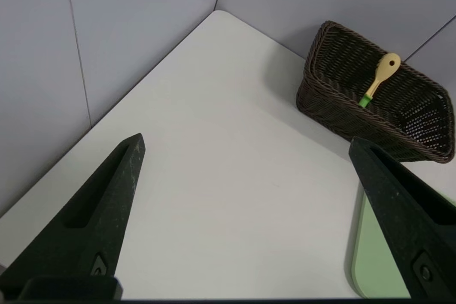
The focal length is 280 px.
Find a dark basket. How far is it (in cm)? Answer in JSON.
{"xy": [404, 122], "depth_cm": 58.9}
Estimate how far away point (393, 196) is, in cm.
9.0
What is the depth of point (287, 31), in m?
0.605
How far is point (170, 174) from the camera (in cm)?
39.3
